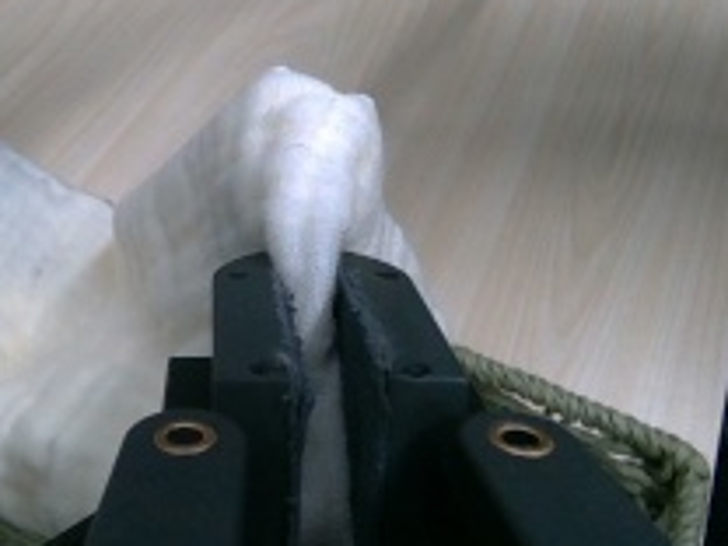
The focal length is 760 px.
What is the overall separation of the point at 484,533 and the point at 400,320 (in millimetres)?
31

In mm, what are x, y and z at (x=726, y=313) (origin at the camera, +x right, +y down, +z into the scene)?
(155, 17, 360)

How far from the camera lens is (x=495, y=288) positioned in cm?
34.8

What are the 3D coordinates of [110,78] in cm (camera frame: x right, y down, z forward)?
(-13.2, -10.2, 38.0)

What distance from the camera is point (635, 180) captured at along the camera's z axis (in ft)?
1.292

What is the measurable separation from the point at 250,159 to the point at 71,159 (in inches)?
10.34

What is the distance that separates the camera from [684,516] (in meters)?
0.185

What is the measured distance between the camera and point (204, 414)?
0.240 ft

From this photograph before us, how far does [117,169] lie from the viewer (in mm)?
351

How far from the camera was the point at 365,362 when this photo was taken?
8.8 cm

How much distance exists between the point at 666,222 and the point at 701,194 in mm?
28

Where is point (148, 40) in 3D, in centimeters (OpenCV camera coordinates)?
(-11.7, -12.7, 39.9)

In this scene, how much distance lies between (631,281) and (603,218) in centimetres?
3.5

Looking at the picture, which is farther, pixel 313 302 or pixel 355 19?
pixel 355 19

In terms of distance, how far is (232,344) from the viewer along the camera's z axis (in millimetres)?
84

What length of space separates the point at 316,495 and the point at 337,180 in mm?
48

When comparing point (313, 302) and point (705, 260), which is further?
point (705, 260)

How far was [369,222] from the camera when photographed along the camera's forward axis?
0.124 metres

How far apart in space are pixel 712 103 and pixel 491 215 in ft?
0.492

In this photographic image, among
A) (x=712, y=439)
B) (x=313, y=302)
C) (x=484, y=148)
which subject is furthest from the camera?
(x=484, y=148)

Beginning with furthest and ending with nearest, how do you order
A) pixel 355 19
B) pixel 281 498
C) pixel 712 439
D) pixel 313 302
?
pixel 355 19
pixel 712 439
pixel 313 302
pixel 281 498

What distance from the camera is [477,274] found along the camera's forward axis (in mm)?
351

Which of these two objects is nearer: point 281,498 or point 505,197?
point 281,498
